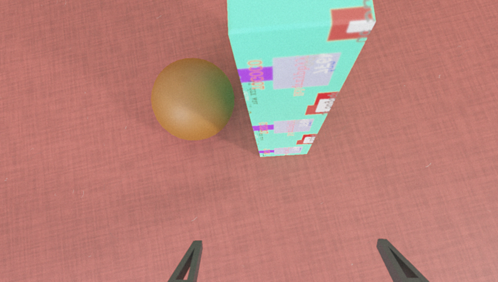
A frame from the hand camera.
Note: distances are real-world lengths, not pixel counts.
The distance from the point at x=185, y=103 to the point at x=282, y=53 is 11.7 centimetres.
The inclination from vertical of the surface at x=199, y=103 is 55°.
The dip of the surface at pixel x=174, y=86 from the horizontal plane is 9°.
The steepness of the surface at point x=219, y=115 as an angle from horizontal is 66°.
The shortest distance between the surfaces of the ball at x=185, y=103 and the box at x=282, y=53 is 1.5 centimetres.
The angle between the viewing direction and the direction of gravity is 14°.
